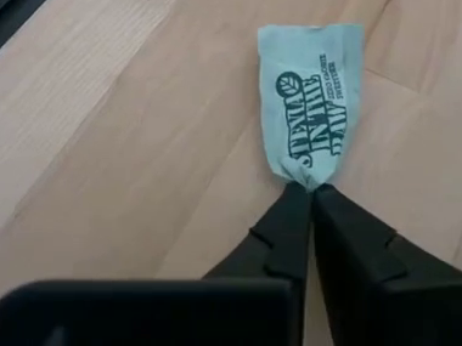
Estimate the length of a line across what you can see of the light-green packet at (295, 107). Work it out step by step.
Physical size ≈ 2.9 cm
Edges: (260, 107), (359, 107)
Apparent size = 359 - 260 = 99 px
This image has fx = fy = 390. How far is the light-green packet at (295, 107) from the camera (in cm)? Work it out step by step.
Distance = focal length × physical size / apparent size = 390 × 2.9 / 99 = 11.4 cm
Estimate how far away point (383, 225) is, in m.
0.078
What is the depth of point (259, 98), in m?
0.125
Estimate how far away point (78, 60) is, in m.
0.133
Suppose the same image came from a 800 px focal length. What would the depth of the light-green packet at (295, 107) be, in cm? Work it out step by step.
Distance = focal length × physical size / apparent size = 800 × 2.9 / 99 = 23.4 cm
